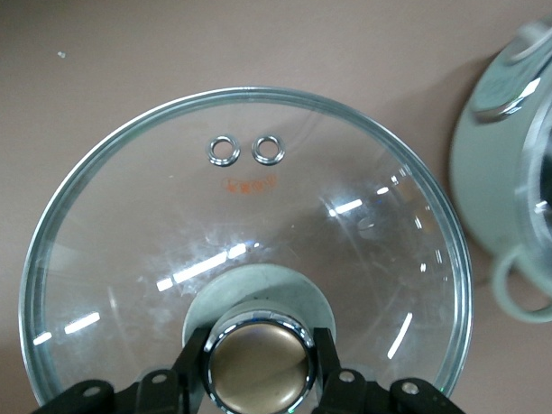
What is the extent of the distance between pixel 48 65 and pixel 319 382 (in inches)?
16.31

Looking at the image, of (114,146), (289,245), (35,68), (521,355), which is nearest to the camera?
(114,146)

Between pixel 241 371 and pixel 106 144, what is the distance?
0.127m

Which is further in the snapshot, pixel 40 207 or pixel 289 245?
pixel 40 207

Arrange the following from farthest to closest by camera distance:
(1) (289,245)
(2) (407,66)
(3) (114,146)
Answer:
(2) (407,66), (1) (289,245), (3) (114,146)

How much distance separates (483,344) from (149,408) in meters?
0.432

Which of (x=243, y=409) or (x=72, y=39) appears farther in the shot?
(x=72, y=39)

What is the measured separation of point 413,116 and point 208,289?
0.288 metres

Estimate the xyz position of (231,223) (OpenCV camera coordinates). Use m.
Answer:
(-0.025, 0.009, 0.197)

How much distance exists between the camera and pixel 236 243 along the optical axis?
0.197 meters

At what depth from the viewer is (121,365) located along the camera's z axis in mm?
191

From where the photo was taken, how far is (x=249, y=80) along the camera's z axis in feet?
1.180

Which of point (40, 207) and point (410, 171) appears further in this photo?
point (40, 207)

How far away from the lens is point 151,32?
357 millimetres

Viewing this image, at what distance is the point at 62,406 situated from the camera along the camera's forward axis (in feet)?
0.325

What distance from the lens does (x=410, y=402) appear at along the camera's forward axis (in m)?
0.098

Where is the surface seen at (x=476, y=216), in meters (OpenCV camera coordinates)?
(0.183, 0.008, 0.313)

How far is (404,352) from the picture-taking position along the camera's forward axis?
201 millimetres

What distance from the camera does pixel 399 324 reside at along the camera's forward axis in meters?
0.203

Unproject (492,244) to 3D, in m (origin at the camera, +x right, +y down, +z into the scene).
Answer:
(0.187, 0.033, 0.295)

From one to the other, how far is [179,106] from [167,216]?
2.35 inches

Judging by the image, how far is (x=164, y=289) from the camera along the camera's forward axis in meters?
0.195

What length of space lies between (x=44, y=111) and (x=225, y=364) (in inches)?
14.92
